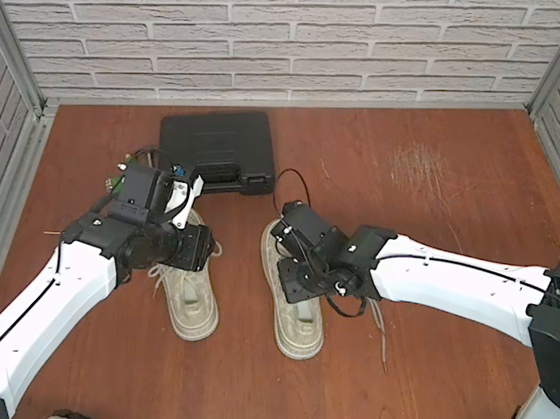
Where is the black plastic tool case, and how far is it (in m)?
(226, 148), 1.101 m
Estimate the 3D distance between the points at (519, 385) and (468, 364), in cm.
8.1
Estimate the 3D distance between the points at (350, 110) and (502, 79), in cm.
35.8
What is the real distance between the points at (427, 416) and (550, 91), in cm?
78.6
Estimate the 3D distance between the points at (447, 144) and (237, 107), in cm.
48.7
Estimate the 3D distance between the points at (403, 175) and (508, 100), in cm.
37.7
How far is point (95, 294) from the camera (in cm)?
54.9
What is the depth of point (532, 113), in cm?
125.6
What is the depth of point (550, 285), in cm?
48.9
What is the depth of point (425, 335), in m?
0.895
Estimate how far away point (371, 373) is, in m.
0.854
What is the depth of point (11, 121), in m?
1.174
